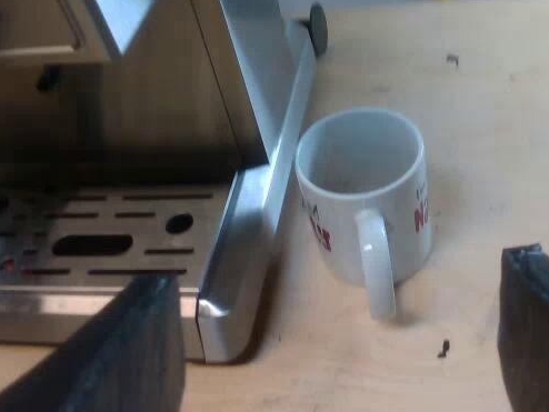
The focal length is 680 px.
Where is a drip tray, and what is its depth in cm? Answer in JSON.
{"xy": [145, 232], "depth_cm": 45.1}
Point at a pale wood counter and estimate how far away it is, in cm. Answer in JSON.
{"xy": [539, 112], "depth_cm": 55.9}
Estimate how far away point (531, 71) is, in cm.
59.9
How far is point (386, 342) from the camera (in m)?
0.43
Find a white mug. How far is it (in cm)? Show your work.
Pixel: (362, 179)
Endpoints: (353, 109), (379, 318)
Apparent span = √((379 - 353)² + (318 - 109)²) = 211 px
True span ≈ 13.5 cm
Distance = focal length × true span / apparent span = 680 × 13.5 / 211 = 43.5 cm
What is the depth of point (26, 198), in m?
0.49
